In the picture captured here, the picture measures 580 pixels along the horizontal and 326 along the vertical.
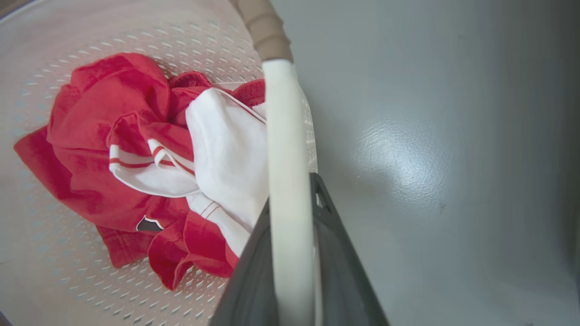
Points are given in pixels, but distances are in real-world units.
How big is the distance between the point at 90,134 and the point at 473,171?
0.295 meters

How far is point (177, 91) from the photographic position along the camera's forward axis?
6.37 inches

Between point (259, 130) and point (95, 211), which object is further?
point (95, 211)

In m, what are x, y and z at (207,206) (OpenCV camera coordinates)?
(-0.059, 0.032, 0.160)

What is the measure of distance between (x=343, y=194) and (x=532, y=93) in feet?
0.524

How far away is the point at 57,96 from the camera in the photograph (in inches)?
6.88

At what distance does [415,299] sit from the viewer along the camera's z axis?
0.647 ft

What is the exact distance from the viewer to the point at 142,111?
14.8 centimetres

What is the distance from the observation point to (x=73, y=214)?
21.1 centimetres

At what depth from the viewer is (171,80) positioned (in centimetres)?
16.8

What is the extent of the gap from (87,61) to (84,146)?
65 mm

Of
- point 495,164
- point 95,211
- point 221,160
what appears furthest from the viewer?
point 95,211

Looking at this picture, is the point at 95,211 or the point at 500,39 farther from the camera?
the point at 95,211

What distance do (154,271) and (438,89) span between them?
299mm

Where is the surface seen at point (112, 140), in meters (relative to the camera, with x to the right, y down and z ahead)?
(-0.113, -0.014, 0.138)

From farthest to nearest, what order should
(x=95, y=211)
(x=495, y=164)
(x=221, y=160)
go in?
1. (x=95, y=211)
2. (x=495, y=164)
3. (x=221, y=160)

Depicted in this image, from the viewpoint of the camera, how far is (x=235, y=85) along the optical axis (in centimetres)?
18.5

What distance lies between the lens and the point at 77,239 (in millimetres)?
211

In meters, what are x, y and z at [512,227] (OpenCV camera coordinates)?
(0.176, 0.052, 0.168)

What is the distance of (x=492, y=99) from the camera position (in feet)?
0.531

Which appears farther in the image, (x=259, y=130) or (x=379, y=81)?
(x=379, y=81)

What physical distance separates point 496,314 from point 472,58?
0.699 ft

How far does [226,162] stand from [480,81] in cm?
19.7
